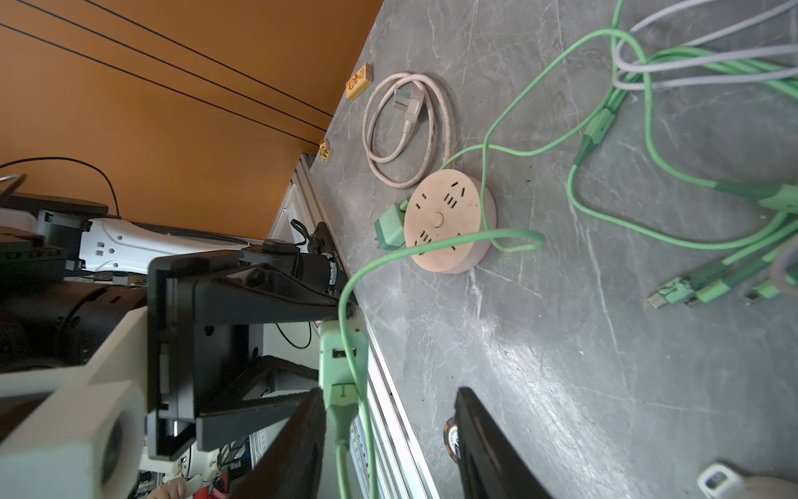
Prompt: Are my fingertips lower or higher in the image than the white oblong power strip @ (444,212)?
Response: The fingertips are lower in the image.

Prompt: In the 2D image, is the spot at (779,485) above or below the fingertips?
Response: In the 2D image, the spot at (779,485) is below the fingertips.

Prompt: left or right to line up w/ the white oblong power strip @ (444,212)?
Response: Right, I think.

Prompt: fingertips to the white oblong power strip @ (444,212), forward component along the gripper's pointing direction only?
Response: 20.6 cm from the fingertips.

